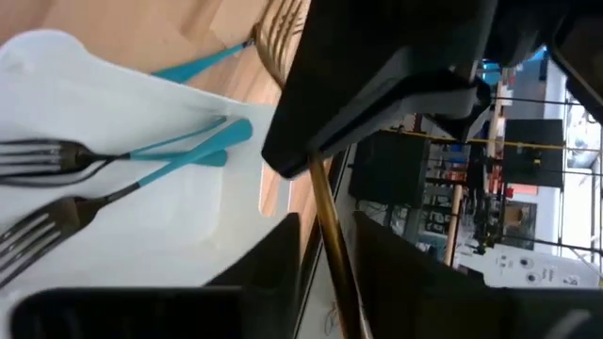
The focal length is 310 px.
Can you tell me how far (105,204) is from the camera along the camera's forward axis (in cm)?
21.0

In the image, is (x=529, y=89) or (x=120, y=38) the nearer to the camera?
(x=120, y=38)

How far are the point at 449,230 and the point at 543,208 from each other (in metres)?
1.042

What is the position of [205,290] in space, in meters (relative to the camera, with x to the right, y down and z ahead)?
(-0.011, 0.014, 0.035)

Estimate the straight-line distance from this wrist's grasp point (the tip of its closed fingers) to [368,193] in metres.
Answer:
2.391

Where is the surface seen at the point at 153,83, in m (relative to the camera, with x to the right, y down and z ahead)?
(-0.091, -0.054, 0.188)

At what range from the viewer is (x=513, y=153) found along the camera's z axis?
2570mm

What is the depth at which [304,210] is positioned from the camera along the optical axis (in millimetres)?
458

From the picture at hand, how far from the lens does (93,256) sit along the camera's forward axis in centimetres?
21.2

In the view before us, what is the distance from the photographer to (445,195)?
9.581 feet

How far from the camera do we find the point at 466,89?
11.1 cm

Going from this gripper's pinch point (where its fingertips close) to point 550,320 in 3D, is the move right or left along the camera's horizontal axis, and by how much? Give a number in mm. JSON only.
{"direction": "right", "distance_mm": 20}

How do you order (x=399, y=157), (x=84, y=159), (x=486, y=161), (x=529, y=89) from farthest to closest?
1. (x=529, y=89)
2. (x=486, y=161)
3. (x=399, y=157)
4. (x=84, y=159)

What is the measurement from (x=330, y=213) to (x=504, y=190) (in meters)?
3.370

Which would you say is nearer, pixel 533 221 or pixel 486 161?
pixel 486 161

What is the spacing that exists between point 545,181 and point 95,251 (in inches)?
122.33

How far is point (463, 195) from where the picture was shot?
280.9cm

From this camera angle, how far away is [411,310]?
0.062 metres

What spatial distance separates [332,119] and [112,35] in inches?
7.72

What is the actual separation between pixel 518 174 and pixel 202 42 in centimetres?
301.2

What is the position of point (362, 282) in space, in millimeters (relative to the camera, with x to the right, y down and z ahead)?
(19, 34, 91)

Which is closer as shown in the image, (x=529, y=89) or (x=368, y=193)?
(x=368, y=193)

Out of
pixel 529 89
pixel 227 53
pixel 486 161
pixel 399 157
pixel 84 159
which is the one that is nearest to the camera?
pixel 84 159

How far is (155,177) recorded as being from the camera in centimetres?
22.7

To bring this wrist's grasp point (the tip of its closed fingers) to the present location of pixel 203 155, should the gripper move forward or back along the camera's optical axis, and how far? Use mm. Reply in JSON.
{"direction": "forward", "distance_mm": 146}

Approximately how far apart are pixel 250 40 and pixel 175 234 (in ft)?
0.683

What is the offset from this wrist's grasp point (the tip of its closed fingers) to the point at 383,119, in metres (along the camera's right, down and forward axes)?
(0.022, -0.039, 0.009)
